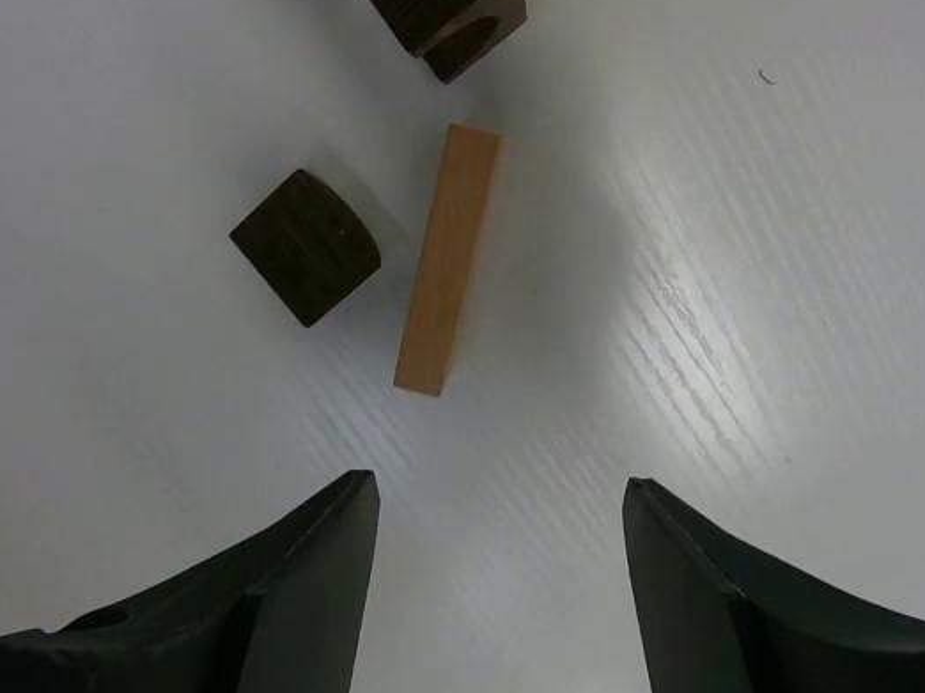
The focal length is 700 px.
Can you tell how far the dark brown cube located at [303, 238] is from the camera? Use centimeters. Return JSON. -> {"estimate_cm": 19.6}
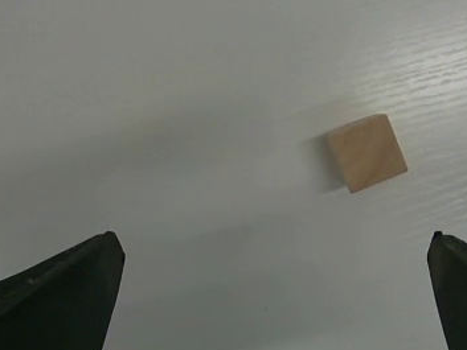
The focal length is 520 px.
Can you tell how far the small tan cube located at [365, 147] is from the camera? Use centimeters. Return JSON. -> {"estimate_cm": 24.4}
